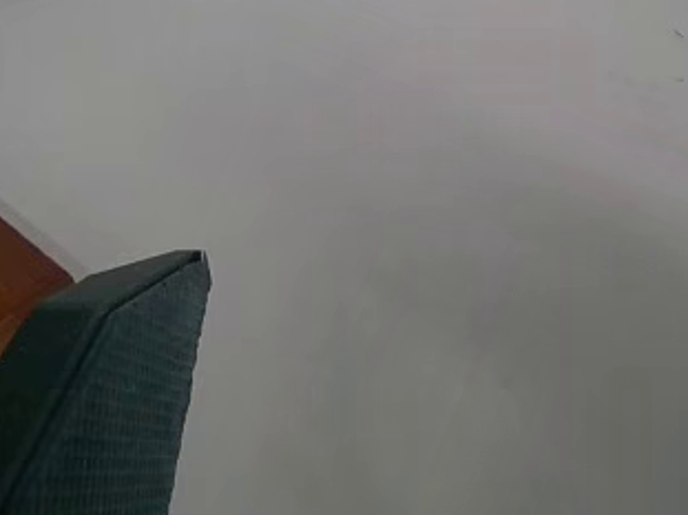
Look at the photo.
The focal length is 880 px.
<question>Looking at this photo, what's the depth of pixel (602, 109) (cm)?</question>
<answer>The depth is 25.0 cm.</answer>
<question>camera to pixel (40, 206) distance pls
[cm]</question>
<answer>Close to 23.6 cm.</answer>
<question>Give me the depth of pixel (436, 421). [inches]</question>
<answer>Close to 7.0 in.</answer>
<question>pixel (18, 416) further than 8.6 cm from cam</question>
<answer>no</answer>
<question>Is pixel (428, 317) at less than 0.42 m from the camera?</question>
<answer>yes</answer>
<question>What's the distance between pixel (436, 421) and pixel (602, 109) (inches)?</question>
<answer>4.7 in or so.</answer>
